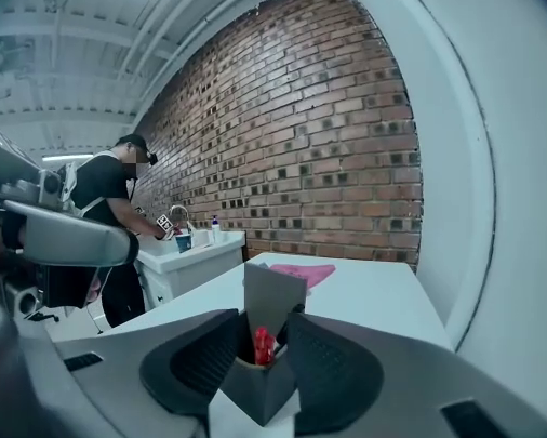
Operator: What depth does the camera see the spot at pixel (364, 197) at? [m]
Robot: 0.595 m
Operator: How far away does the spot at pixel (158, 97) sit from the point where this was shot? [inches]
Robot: 58.3 in
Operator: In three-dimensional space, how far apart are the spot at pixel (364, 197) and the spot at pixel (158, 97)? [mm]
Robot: 2375 mm
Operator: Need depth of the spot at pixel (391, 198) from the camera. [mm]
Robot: 542 mm
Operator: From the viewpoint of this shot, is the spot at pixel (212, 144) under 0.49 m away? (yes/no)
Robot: no
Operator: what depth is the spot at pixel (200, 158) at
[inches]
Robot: 43.1 in
